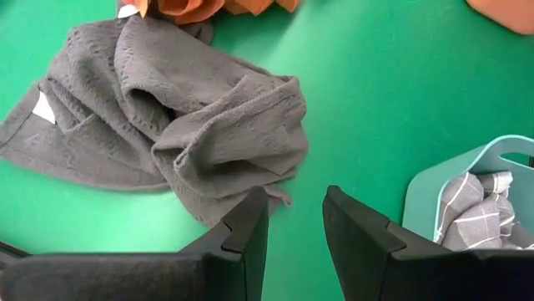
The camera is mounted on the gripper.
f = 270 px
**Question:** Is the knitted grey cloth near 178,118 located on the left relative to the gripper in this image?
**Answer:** yes

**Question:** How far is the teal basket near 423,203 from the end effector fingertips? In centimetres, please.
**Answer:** 25 centimetres

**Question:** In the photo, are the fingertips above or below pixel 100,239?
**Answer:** above

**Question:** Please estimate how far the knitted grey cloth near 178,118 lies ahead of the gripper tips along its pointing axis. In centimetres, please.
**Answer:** 15 centimetres

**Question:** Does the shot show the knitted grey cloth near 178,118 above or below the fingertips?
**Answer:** above

